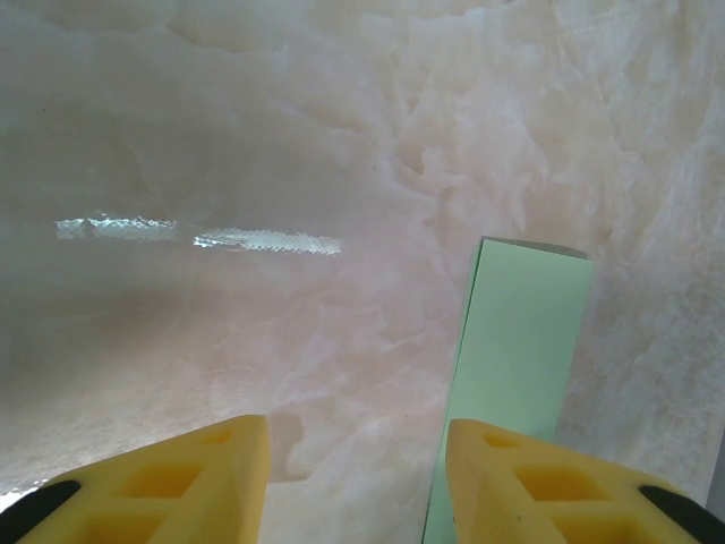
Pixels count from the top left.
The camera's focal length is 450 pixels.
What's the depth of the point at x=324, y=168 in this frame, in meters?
0.132 m
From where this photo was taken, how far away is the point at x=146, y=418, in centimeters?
11.4 cm
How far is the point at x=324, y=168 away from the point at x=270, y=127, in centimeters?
2.0 cm
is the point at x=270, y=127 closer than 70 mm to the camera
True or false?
false
